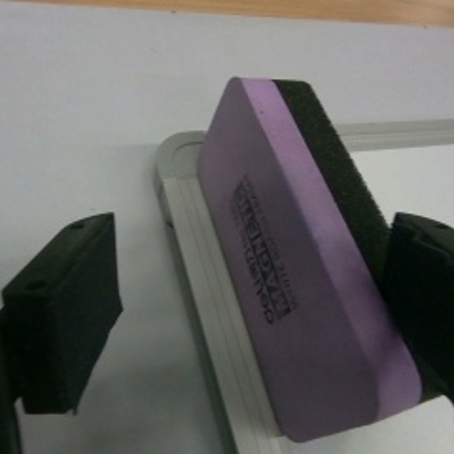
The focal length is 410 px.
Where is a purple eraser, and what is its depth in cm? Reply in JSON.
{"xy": [337, 366], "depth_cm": 9.8}
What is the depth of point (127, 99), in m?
0.20
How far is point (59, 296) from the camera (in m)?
0.07
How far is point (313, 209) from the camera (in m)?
0.11
